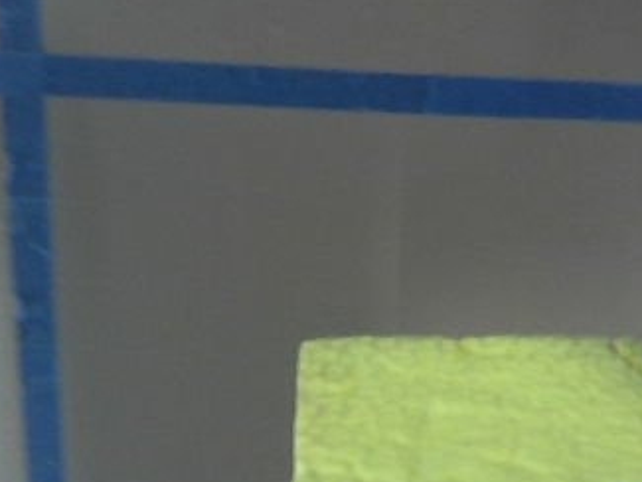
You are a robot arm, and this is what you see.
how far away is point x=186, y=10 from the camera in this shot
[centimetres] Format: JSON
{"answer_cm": 22.6}

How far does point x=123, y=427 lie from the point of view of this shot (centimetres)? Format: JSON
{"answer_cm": 25.9}

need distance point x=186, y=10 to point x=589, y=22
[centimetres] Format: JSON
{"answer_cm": 9.9}

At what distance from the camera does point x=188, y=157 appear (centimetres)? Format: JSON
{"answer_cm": 23.6}

